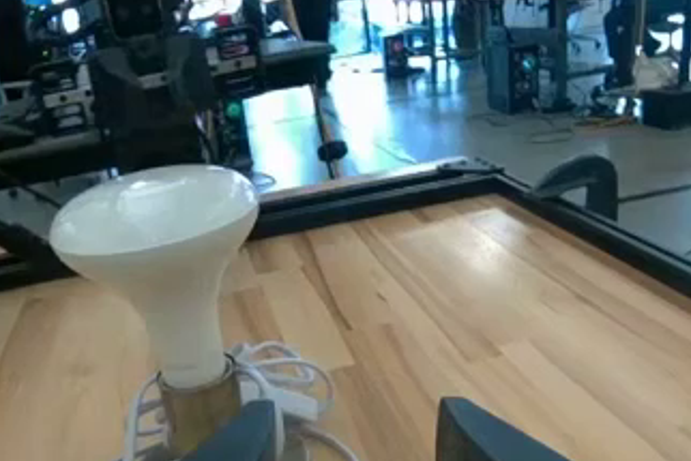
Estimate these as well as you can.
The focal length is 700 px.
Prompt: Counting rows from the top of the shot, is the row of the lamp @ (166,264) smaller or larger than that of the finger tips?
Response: smaller

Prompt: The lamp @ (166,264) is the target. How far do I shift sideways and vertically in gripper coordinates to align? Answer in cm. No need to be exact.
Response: left 7 cm / down 3 cm

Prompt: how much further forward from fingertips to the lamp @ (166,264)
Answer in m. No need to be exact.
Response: 0.18 m

